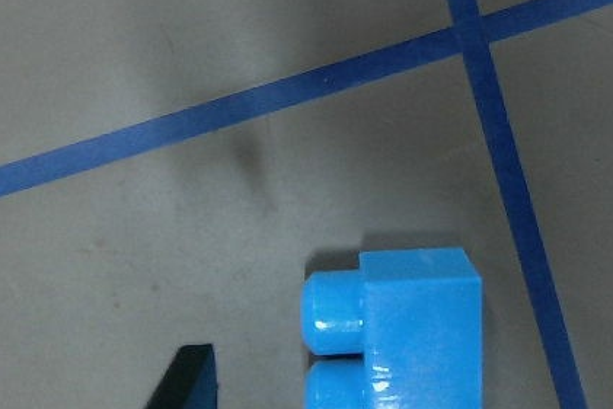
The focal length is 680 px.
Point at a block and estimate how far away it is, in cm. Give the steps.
Location: (404, 315)
Opposite edges: (316, 354), (481, 354)
Size in the image = 481 - 316 = 165 px
Physical size ~ 5.3 cm
Depth = focal length * physical size / size in the image = 680 * 5.3 / 165 = 21.8 cm
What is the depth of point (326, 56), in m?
0.232
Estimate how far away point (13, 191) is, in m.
0.229
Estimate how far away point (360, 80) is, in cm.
23.3
